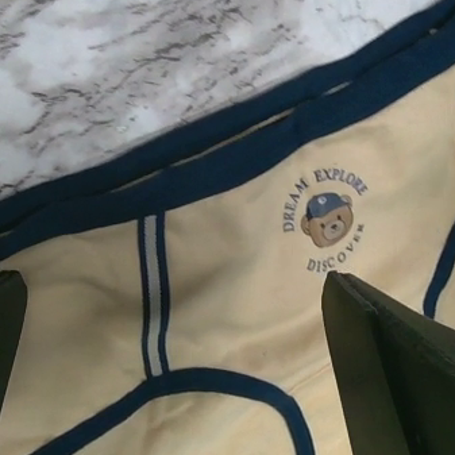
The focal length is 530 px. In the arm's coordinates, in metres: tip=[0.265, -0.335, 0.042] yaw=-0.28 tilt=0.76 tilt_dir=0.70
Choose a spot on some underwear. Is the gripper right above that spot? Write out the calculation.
Underwear: at (172, 407)
Going straight down, the gripper lands at: (138, 258)
Gap right in the picture ≈ 0.011 m
Gap up in the picture ≈ -0.060 m
Picture right, in the arm's axes = (cos(yaw), sin(yaw)) = (cos(-0.28), sin(-0.28)) = (0.961, -0.276)
Picture up, in the arm's axes = (-sin(yaw), cos(yaw)) = (0.276, 0.961)
Move = gap right · picture right + gap up · picture up = 0.011 · (0.961, -0.276) + (-0.060) · (0.276, 0.961) = (-0.006, -0.061) m
Goal = tip + move = (0.265, -0.335) + (-0.006, -0.061) = (0.259, -0.396) m
Distance to move = √((-0.006)² + (-0.061)²) = 0.061 m
Lined up (within 0.02 m)? 0.061 ≥ 0.02, so no
